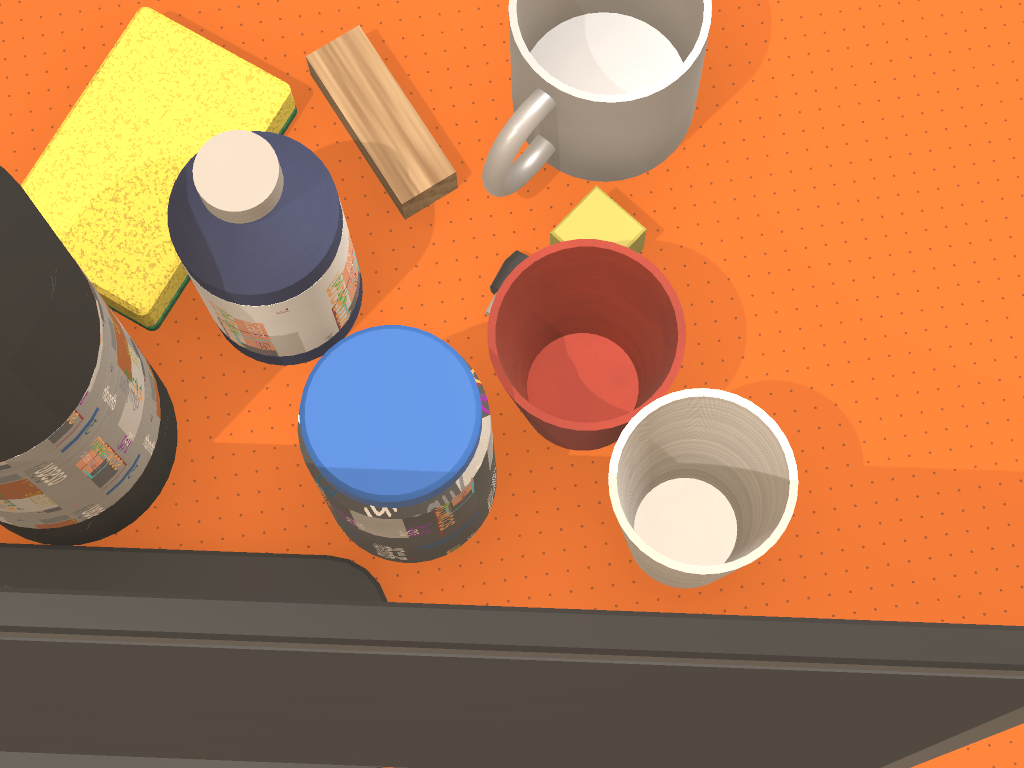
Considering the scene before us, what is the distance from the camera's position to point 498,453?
2.829ft

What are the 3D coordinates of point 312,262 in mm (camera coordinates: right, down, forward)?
(-72, -44, 773)

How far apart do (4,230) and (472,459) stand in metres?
0.199

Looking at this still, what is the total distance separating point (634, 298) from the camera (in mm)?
819

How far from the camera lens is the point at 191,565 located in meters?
0.843

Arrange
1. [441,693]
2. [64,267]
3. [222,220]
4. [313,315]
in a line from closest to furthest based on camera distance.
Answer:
[441,693]
[64,267]
[222,220]
[313,315]

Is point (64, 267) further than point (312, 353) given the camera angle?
No

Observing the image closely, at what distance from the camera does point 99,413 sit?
73.6 centimetres

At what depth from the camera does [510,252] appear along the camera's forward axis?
2.896 ft

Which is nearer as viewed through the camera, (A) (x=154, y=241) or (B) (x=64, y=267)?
(B) (x=64, y=267)

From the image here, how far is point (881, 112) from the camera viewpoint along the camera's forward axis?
0.895 metres

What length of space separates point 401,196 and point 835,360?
0.190m

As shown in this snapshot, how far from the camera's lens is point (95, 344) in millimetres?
709

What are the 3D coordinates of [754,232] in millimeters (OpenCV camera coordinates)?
(101, -63, 883)

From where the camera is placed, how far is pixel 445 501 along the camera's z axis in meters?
0.752

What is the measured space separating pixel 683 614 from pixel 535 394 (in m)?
0.486

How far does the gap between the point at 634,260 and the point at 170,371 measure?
207 mm
